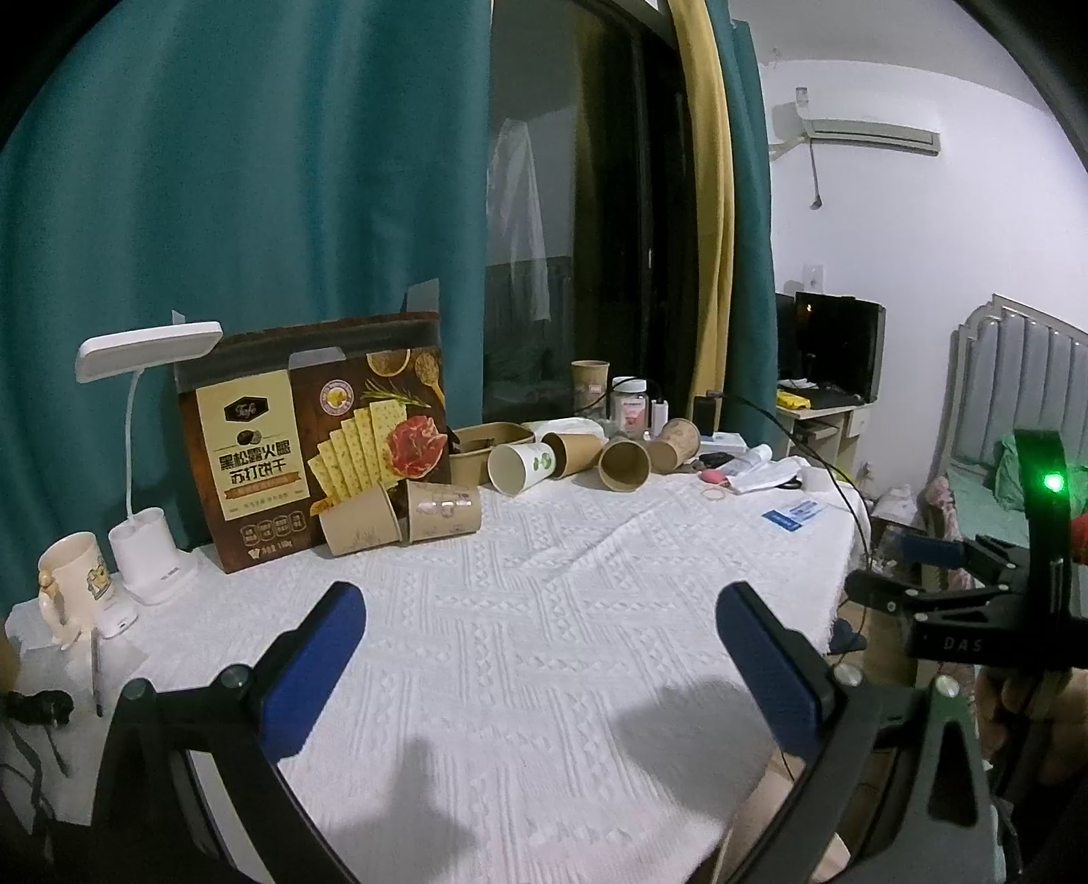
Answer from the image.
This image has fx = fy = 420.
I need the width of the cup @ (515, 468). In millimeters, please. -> From the image, the width of the cup @ (515, 468) is estimated at 63 mm.
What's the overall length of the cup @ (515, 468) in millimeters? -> The estimated length of the cup @ (515, 468) is 98 mm.
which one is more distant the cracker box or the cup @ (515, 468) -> Comparing the cracker box with the cup @ (515, 468), the object at greater depth is the cup.
